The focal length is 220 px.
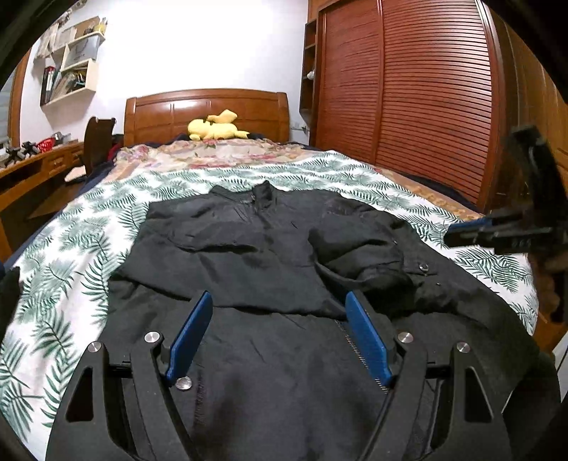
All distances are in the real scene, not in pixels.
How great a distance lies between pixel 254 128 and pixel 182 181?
126.5 cm

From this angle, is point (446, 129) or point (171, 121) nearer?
point (446, 129)

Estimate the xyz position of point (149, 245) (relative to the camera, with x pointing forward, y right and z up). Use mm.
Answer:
(288, -192, -11)

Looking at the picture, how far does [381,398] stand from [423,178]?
903mm

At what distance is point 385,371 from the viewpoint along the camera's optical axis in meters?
0.06

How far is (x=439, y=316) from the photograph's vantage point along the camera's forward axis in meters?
0.20

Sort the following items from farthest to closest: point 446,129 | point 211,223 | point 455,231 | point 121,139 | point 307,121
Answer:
point 307,121, point 121,139, point 446,129, point 211,223, point 455,231

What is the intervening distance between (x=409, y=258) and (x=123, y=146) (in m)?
1.87

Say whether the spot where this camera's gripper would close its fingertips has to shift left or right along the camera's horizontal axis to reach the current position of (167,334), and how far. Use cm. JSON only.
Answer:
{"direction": "left", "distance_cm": 4.2}

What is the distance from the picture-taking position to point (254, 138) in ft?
4.94

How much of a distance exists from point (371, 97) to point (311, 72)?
800 millimetres

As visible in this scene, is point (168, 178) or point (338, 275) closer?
point (338, 275)

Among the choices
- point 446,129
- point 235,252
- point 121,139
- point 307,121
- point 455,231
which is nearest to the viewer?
point 455,231

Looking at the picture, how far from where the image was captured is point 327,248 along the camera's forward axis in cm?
24.7

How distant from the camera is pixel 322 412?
0.372 feet

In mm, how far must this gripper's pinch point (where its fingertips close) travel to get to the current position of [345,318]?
110

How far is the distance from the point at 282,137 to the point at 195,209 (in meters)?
1.63

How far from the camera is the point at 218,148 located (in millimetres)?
1299

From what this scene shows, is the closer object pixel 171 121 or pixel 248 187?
pixel 248 187

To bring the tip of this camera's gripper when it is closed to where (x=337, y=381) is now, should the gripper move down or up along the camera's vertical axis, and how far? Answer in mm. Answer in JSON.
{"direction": "down", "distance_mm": 75}

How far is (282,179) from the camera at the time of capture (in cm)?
72.5

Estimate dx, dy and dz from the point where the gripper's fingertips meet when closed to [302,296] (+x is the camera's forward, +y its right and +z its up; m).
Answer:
(0.096, 0.026, -0.028)

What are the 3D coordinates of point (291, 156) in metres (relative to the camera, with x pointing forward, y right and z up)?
(1.157, 0.075, 0.448)

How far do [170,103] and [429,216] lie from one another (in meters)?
1.83

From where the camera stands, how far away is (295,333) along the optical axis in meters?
0.18

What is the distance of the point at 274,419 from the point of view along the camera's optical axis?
109mm

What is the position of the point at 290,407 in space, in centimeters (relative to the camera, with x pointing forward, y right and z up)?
(11.8, 0.9, -11.7)
